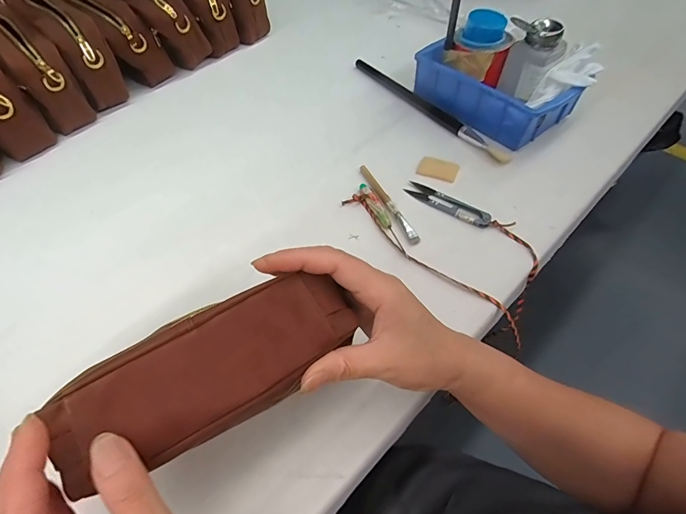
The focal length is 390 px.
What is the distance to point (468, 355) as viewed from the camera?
266mm

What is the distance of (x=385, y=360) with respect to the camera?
244mm

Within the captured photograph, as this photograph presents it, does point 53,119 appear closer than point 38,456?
No

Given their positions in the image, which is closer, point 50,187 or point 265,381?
point 265,381

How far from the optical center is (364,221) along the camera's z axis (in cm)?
44.0

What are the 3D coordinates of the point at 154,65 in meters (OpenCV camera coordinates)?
(-0.290, -0.294, 0.581)

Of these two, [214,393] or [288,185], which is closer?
[214,393]

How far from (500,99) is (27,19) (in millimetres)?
616

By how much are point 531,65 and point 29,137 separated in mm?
649

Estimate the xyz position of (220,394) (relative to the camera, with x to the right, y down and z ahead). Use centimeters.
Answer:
(-7.0, 7.8, 22.2)

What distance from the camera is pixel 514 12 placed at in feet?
2.96

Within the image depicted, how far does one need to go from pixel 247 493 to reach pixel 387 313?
0.19 metres

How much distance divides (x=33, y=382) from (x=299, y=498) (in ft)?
0.84

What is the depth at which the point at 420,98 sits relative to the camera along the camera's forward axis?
56.3 centimetres

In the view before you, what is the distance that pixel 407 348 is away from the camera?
0.24m

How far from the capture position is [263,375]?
23.1cm

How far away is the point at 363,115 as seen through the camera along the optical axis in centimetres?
61.2

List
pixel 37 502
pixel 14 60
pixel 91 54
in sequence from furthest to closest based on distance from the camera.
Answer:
pixel 91 54
pixel 14 60
pixel 37 502

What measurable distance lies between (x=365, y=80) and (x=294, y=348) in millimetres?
521

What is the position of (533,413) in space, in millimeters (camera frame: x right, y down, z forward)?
(134, 110, 286)

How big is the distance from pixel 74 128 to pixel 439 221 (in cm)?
51.9

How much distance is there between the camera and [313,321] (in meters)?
0.24

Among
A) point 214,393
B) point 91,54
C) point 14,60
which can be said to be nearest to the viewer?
point 214,393
